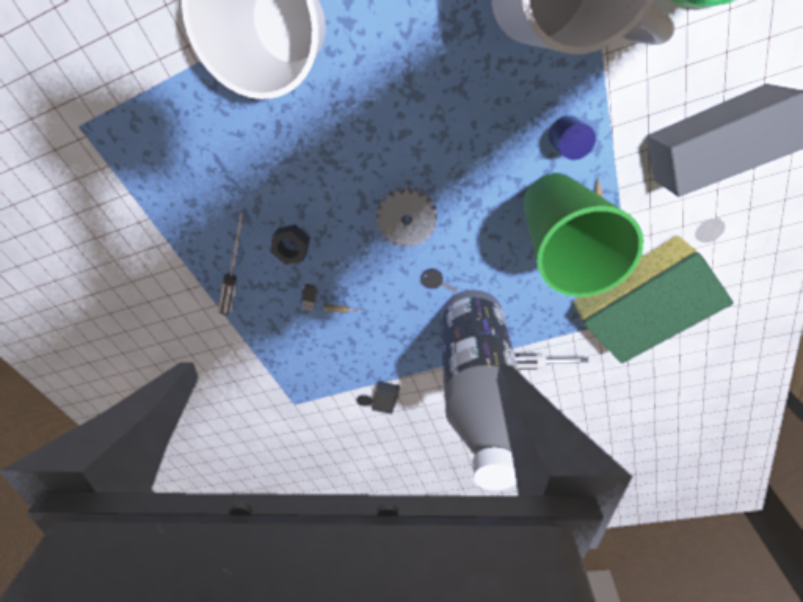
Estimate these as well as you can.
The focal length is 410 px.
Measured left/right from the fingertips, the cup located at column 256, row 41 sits 9cm left.
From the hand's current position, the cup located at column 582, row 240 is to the right.
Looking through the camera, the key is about 42cm away.
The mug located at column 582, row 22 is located 27cm from the end effector's fingertips.
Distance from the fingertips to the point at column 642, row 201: 34cm.
